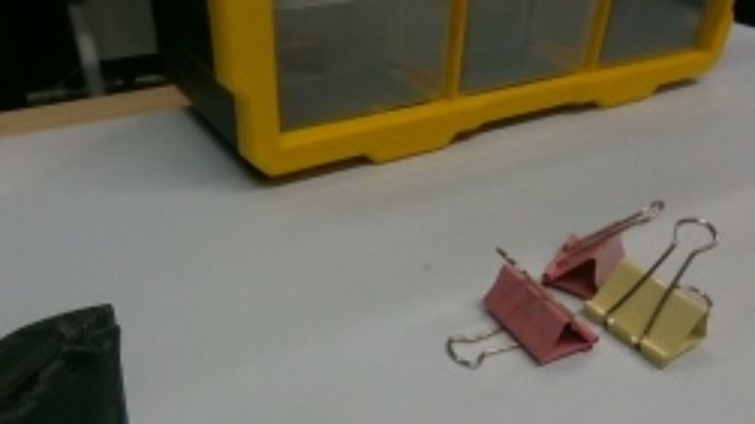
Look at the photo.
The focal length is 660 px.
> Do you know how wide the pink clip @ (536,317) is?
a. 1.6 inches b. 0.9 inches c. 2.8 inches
b
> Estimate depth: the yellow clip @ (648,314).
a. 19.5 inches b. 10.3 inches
b
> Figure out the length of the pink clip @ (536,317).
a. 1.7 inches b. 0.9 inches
a
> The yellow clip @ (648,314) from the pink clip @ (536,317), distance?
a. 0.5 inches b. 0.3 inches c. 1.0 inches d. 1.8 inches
d
